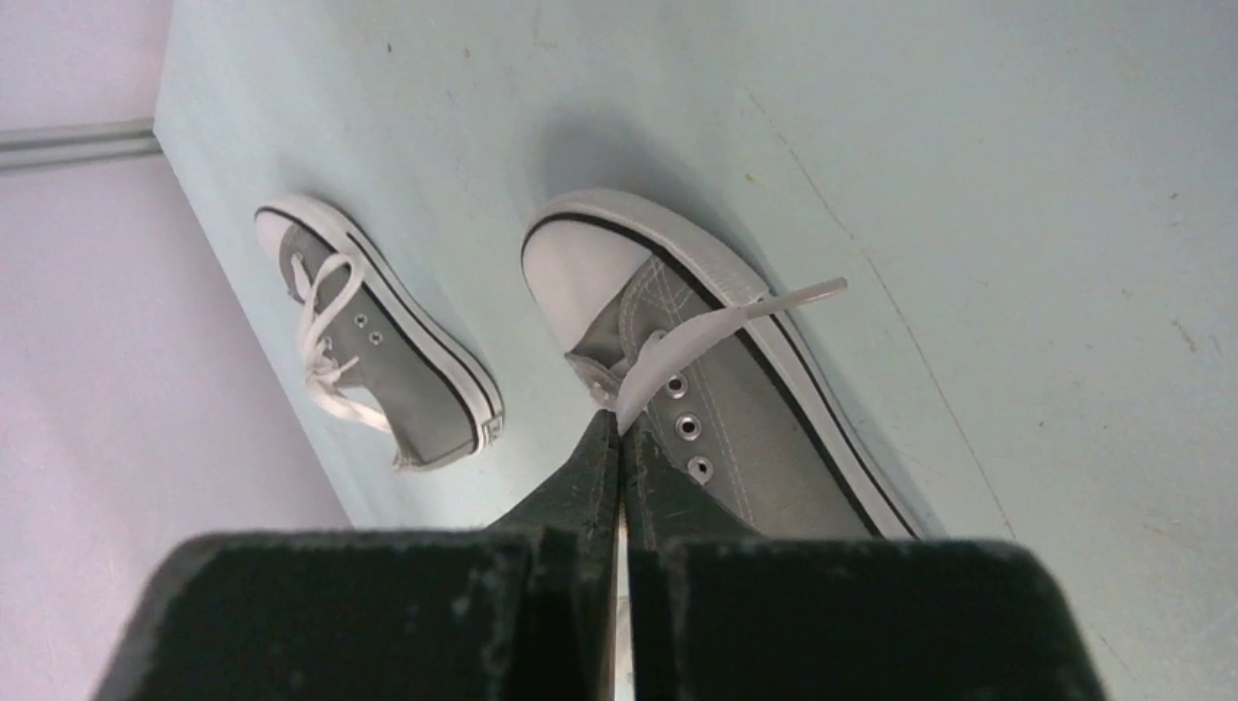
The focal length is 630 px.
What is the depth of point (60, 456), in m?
0.593
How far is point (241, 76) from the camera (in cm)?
48.9
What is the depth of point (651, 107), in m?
0.254
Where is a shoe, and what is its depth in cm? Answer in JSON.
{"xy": [375, 346], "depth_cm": 39.3}
